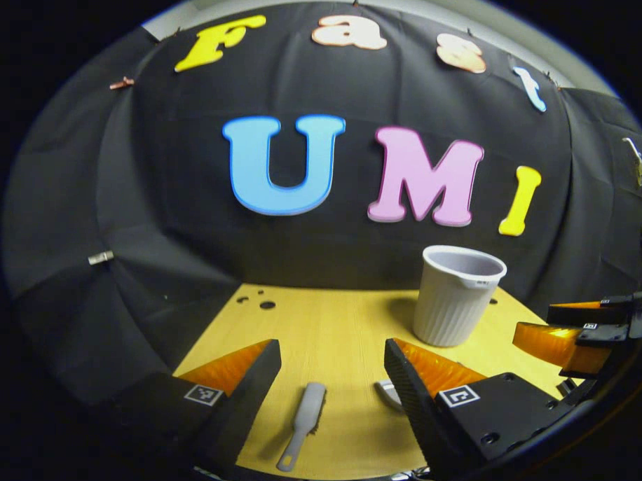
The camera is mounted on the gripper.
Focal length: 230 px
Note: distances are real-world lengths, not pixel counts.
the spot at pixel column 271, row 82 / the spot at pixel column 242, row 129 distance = 14 centimeters
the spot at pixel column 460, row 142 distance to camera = 41 centimeters
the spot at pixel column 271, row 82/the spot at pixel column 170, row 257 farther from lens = the spot at pixel column 170, row 257
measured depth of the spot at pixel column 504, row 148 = 40 centimeters
